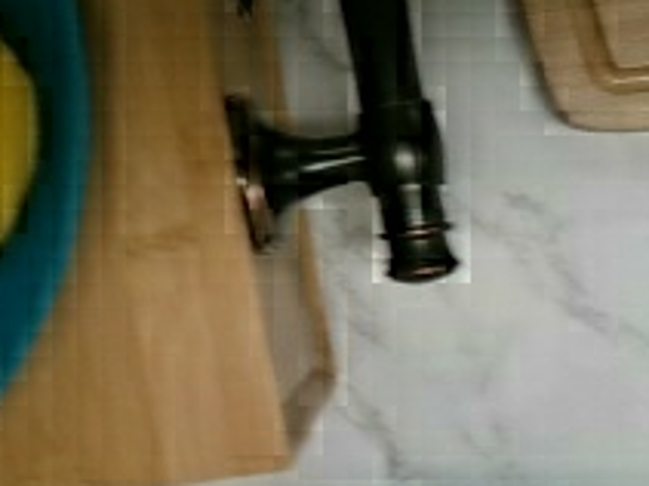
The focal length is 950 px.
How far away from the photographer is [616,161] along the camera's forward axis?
378 millimetres

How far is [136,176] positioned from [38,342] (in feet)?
0.186

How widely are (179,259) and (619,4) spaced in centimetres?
19.9

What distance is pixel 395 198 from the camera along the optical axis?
298 mm

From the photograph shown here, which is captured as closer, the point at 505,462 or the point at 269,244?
the point at 269,244

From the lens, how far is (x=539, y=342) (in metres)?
0.389

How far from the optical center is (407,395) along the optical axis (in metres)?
0.397

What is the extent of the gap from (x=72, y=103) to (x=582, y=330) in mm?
231

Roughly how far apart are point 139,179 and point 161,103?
0.023 meters

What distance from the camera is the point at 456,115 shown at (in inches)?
15.16

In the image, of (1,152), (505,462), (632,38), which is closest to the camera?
(1,152)

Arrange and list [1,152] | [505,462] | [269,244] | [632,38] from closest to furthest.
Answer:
[1,152]
[269,244]
[632,38]
[505,462]

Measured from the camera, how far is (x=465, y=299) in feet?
1.283

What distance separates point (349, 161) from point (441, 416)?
141mm

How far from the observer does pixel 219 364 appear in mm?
270

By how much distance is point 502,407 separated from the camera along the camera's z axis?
1.288 ft

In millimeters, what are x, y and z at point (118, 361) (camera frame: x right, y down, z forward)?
(-59, 34, 273)

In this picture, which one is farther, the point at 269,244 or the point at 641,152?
the point at 641,152

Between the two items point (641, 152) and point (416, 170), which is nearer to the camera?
point (416, 170)

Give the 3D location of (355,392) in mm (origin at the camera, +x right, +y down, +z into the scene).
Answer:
(13, 62, 399)

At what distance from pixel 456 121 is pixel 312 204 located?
0.225ft

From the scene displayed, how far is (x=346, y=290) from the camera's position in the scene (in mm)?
397

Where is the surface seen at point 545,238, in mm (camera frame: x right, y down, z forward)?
(89, -2, 385)
